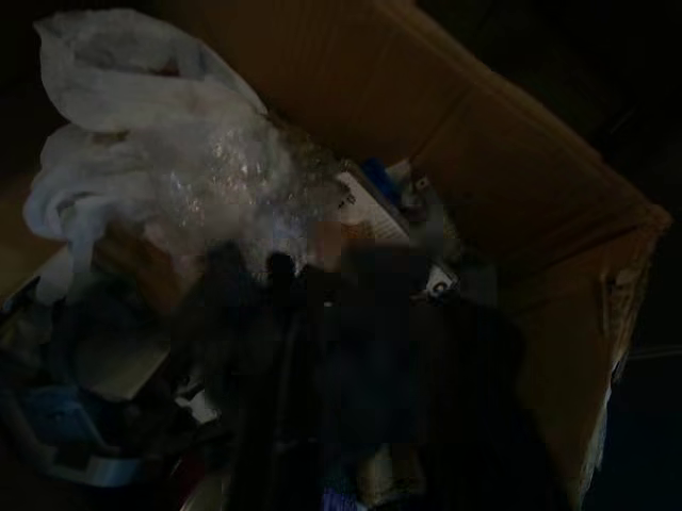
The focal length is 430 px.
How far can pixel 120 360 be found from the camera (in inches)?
10.14

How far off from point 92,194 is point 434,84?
0.21m

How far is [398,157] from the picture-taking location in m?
0.31

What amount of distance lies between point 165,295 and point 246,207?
82mm

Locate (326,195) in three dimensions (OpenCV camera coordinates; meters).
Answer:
(-0.009, -0.031, 0.250)

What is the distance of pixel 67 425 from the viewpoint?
9.24 inches

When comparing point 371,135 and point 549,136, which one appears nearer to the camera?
point 549,136

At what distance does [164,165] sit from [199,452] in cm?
16.8

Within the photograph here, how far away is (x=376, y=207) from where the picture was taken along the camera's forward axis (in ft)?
0.84

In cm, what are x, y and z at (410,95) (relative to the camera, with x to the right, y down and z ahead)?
(4.2, -9.5, 26.5)

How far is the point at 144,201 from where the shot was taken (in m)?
0.26

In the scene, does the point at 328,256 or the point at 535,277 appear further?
the point at 535,277

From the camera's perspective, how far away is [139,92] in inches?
11.38

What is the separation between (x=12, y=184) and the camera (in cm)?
30.8

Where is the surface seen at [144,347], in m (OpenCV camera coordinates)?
(-0.121, 0.060, 0.263)

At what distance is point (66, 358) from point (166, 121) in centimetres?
15.4

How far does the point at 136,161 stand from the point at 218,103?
6.3 cm

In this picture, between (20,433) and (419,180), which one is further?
(419,180)

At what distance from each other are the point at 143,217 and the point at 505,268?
0.26 metres

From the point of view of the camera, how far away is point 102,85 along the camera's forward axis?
0.29 m

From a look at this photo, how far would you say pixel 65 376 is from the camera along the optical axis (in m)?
0.25
